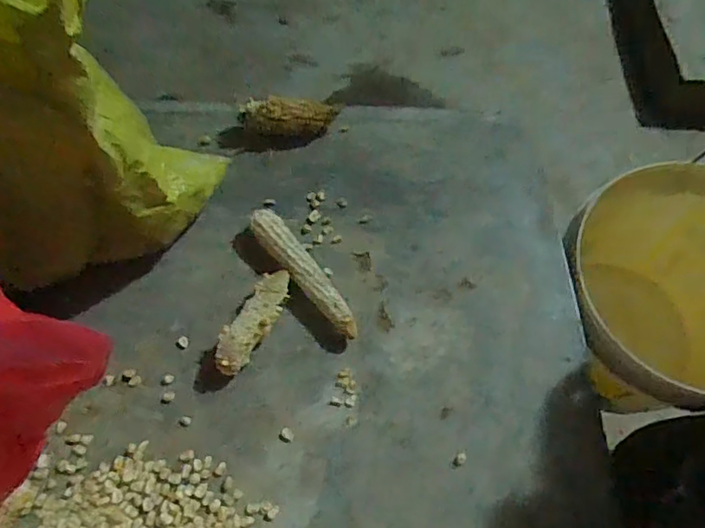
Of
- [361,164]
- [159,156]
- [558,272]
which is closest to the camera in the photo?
[159,156]

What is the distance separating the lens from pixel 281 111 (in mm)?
655

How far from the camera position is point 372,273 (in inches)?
22.65

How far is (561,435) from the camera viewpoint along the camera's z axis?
0.486 m

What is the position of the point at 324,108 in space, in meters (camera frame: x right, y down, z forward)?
(-0.034, -0.190, 0.675)

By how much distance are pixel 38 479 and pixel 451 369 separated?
14.72 inches

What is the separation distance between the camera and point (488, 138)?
0.687 meters

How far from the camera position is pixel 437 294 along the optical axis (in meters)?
0.567

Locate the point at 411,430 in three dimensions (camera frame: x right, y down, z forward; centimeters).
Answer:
(5.3, 14.8, 48.9)

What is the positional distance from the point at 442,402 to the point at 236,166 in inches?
14.13

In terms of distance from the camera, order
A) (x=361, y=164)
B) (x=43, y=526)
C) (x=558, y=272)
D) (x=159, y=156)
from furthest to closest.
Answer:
(x=361, y=164), (x=558, y=272), (x=159, y=156), (x=43, y=526)

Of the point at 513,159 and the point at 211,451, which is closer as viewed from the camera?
the point at 211,451

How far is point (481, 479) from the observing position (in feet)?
1.538

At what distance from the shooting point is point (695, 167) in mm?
632

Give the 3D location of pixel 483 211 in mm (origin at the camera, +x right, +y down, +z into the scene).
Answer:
(150, -60, 630)

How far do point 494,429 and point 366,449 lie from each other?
0.380ft

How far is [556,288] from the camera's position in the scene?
57.5 cm

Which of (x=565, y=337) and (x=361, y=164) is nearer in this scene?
(x=565, y=337)

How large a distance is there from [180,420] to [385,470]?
188mm

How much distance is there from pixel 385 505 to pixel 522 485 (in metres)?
0.116

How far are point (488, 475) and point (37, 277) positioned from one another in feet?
1.491

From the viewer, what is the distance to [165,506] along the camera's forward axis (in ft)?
1.490

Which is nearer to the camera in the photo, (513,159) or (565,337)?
(565,337)
